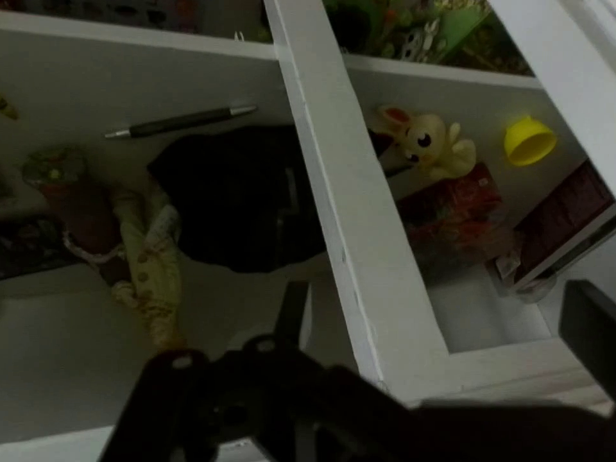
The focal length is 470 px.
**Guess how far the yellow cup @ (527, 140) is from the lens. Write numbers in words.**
Fifty-three centimetres

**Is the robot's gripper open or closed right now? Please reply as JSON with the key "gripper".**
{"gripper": "open"}

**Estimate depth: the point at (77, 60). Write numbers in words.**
Thirty-seven centimetres

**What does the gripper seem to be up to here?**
It seems to be reaching toward items kept in a white shelf or cabinet, perhaps to pick one up or put one away.

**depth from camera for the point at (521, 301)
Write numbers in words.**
Eighty-six centimetres

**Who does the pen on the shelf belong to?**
I can't tell from the photo who owns the pen.

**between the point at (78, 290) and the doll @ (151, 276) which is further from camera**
The point at (78, 290)

